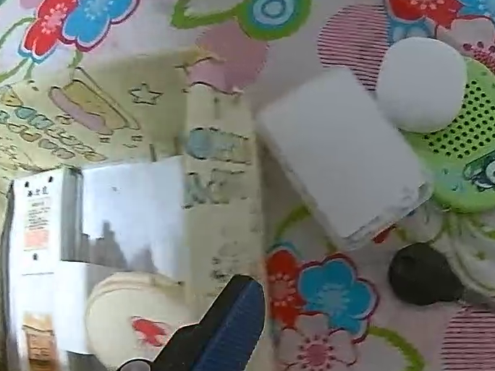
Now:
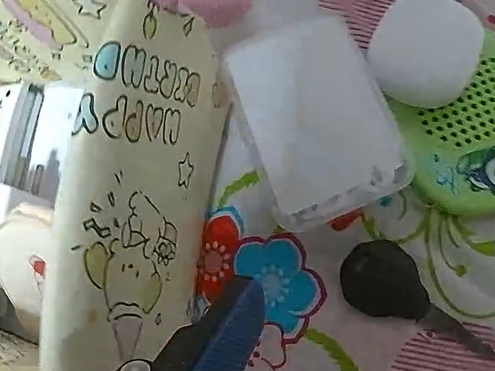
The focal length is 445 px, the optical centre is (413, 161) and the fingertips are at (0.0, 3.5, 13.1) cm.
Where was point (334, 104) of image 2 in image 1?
[360, 144]
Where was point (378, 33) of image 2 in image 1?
[380, 77]
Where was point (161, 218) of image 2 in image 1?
[248, 260]
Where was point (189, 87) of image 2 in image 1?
[246, 150]
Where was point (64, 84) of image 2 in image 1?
[109, 163]
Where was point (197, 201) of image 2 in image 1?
[261, 242]
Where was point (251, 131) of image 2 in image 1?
[297, 176]
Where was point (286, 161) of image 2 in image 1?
[330, 196]
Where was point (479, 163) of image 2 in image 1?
[480, 168]
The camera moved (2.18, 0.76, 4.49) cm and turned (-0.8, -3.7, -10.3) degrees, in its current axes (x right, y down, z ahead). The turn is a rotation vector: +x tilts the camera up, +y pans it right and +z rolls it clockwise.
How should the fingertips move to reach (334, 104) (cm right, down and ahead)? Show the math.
Match in image 1: (360, 144)
Lens distortion: small
Without the rotation = (360, 144) rotated by (0.8, 3.7, 10.3) degrees = (393, 131)
Shift in x = 393 - 334 = 59 px
Pixels from centre = 393 - 413 = -20 px
Depth = (focal length * move right - pixels from centre * move ahead) / shift = (445 * 2.18 - (-20) * 4.49) / 59 = (970.1 - (-89.8)) / 59 = 1059.9 / 59 = 18.0 cm
Right of the camera = (x - centre x) * depth / focal length = (334 - 413) * 18.0 / 445 = -3.2 cm
Down from the camera = (y - centre y) * depth / focal length = (104 - 161) * 18.0 / 445 = -2.3 cm
From the fingertips = (right, down, depth) - fingertips = (-3.2, -2.3, 18.0) - (0.0, 3.5, 13.1) = (-3.2, -5.8, 4.9) cm
Between the fingers? no
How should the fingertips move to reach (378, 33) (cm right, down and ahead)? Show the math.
Match in image 1: (380, 77)
Lens distortion: small
Without the rotation = (380, 77) rotated by (0.8, 3.7, 10.3) degrees = (425, 69)
Shift in x = 425 - 378 = 47 px
Pixels from centre = 425 - 413 = 12 px
Depth = (focal length * move right - pixels from centre * move ahead) / shift = (445 * 2.18 - 12 * 4.49) / 47 = (970.1 - 53.88) / 47 = 916.22 / 47 = 19.5 cm
Right of the camera ≈ -1.6 cm
Down from the camera ≈ -5.8 cm
From the fingertips = (right, down, depth) - fingertips = (-1.6, -5.8, 19.5) - (0.0, 3.5, 13.1) = (-1.6, -9.3, 6.4) cm
Between the fingers? no
